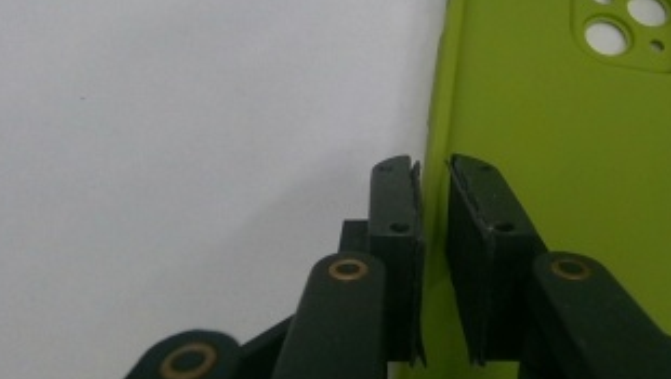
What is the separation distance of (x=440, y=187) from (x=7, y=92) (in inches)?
4.68

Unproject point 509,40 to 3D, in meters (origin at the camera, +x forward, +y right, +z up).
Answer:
(0.124, 0.048, 0.041)

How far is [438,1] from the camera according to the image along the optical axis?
5.30 inches

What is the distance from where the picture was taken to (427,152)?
0.107m

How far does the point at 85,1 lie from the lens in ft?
0.468

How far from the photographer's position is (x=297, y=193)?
0.120 metres

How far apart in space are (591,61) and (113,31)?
13.5 cm

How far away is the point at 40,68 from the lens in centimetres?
13.6

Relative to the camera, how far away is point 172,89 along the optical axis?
13.2 centimetres

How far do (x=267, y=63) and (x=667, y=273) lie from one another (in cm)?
11.3

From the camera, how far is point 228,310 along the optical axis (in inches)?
4.42

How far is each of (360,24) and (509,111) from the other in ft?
0.165

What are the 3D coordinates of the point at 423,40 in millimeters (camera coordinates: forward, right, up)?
(131, 25, 43)

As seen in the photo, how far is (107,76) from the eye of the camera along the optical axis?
0.440 ft

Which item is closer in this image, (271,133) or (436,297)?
(436,297)

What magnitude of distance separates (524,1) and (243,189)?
0.095 meters

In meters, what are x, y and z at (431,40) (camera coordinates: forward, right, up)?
(0.131, 0.028, 0.043)

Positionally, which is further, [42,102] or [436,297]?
[42,102]

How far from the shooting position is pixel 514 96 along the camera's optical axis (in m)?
0.117

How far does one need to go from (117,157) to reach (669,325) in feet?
0.449
